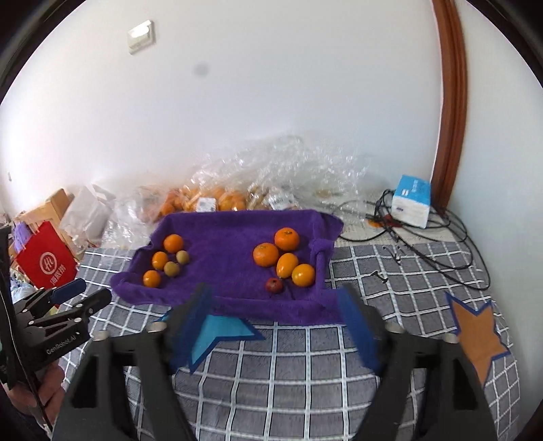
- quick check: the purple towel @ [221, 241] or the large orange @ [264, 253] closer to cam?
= large orange
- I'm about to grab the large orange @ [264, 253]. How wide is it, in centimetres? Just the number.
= 4.2
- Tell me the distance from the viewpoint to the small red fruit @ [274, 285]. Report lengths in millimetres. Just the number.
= 290
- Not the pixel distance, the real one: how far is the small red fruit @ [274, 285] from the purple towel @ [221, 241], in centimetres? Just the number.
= 16.3
